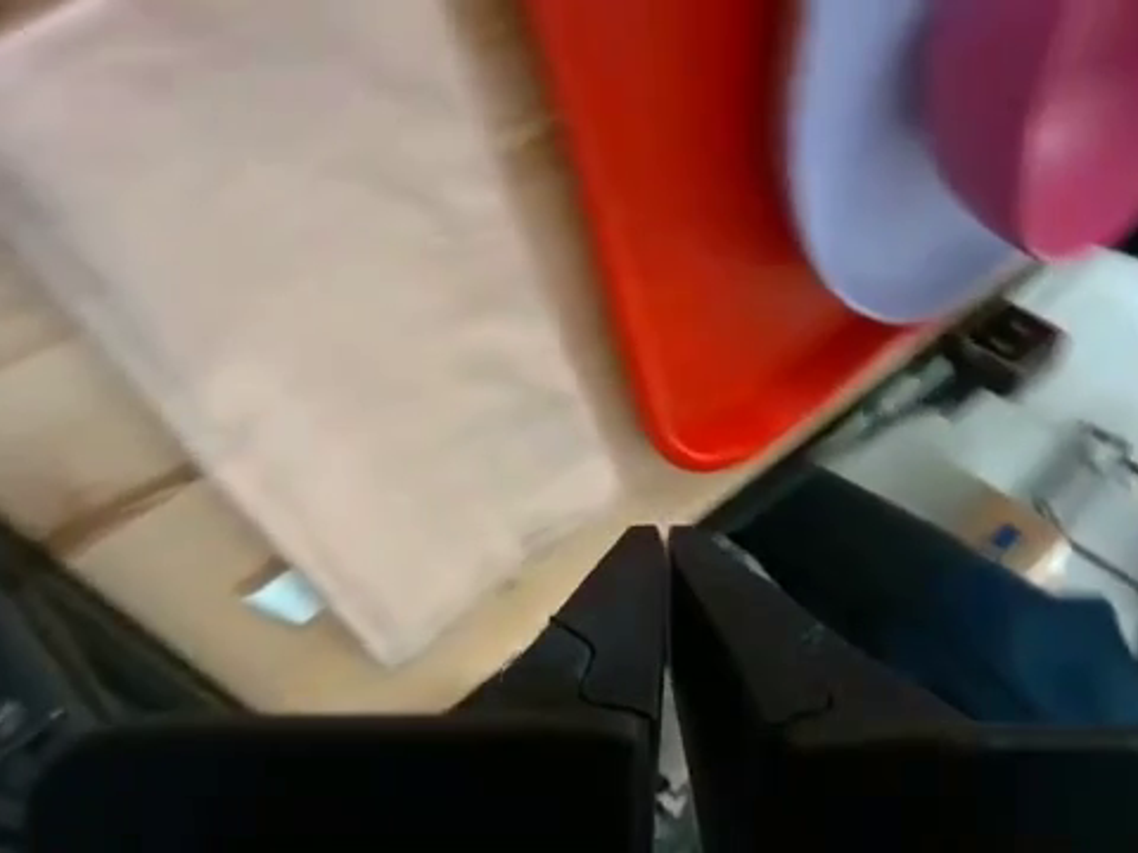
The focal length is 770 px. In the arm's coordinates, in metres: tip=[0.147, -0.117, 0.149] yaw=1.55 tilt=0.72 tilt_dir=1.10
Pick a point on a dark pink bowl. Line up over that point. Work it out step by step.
Dark pink bowl: pixel (1075, 105)
Where the gripper would land: (294, 241)
Gap right in the image ≈ 0.326 m
Gap up in the image ≈ -0.004 m
Image right, in the arm's axes = (cos(yaw), sin(yaw)) = (cos(1.55), sin(1.55)) = (0.021, 1.000)
Image up, in the arm's axes = (-sin(yaw), cos(yaw)) = (-1.000, 0.021)
Move = gap right × image right + gap up × image up = 0.326 × (0.021, 1.000) + (-0.004) × (-1.000, 0.021) = (0.011, 0.326) m
Target = tip + move = (0.147, -0.117) + (0.011, 0.326) = (0.158, 0.209) m
Length of the move = √(0.011² + 0.326²) = 0.326 m
Lined up before moving (within 0.02 m)? 0.326 ≥ 0.02, so no
